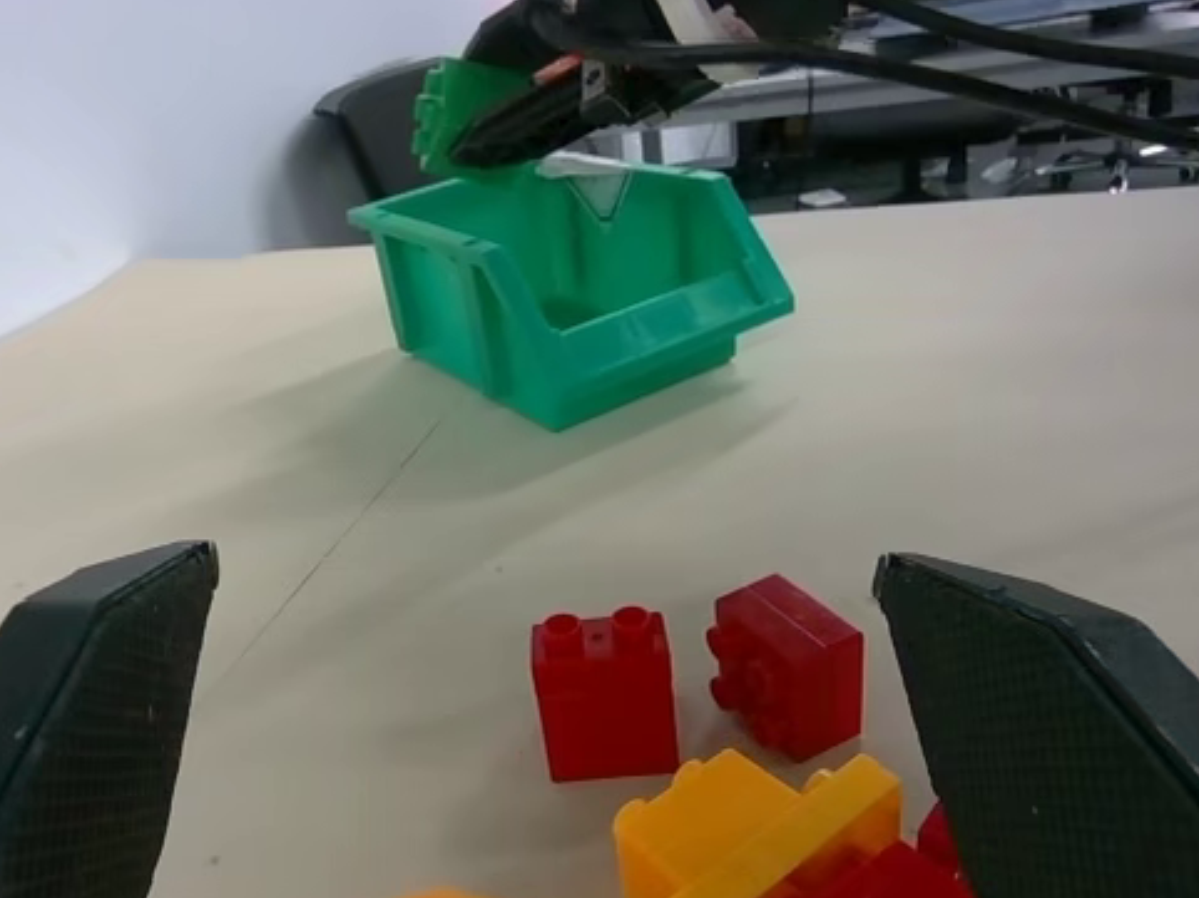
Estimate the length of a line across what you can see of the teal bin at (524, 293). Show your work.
Physical size ≈ 18.7 cm
Opposite edges: (398, 342), (744, 210)
Apparent size = √((744 − 398)² + (342 − 210)²) = 370 px
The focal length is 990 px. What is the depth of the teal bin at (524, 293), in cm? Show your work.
Distance from the camera = focal length × physical size ÷ apparent size = 990 × 18.7 ÷ 370 = 50.0 cm
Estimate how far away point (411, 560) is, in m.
0.361
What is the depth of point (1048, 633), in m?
0.075
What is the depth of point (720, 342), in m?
0.453
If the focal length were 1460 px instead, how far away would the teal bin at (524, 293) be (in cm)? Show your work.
Distance from the camera = focal length × physical size ÷ apparent size = 1460 × 18.7 ÷ 370 = 73.8 cm
